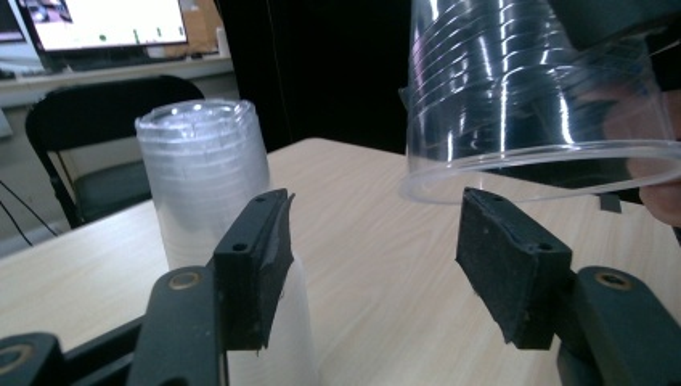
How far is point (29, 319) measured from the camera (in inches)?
11.91

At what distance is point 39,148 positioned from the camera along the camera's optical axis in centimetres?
87.5

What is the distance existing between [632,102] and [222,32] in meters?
2.016

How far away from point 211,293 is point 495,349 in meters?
0.249

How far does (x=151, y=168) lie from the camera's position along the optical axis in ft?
0.473

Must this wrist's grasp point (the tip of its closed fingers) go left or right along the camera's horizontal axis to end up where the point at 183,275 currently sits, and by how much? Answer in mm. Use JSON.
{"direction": "left", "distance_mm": 41}

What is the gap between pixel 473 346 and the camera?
0.254 m

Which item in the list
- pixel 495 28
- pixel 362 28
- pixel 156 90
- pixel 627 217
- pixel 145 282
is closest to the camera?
pixel 495 28

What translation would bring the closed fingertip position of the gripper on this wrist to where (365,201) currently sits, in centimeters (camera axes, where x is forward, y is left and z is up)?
(34.8, -2.3, -0.4)

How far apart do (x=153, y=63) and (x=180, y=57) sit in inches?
8.92

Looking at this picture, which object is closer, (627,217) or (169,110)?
(169,110)

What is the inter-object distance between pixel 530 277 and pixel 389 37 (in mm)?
1069

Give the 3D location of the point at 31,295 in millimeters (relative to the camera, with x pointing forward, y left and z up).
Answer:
(331, 296, -97)

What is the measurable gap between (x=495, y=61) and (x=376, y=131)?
111.8 centimetres

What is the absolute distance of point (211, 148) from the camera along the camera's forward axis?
142mm

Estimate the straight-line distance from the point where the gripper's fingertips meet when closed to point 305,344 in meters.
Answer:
0.122

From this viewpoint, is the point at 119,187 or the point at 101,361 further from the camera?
the point at 119,187

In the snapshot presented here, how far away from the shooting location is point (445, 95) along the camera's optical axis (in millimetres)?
93

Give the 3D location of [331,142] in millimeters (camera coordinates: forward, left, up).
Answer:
(685, 18, 100)

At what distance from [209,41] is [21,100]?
3.356 feet

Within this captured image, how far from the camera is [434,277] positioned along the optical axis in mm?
322

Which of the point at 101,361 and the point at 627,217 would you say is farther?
the point at 627,217

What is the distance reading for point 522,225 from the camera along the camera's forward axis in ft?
0.263

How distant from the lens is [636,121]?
7.4 cm

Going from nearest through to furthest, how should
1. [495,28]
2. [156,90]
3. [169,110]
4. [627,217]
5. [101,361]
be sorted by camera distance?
[101,361]
[495,28]
[169,110]
[627,217]
[156,90]

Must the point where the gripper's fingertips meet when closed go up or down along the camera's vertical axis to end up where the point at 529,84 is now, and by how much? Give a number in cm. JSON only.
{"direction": "up", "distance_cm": 3.2}

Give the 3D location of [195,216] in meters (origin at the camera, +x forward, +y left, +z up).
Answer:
(0.147, 0.062, -0.010)
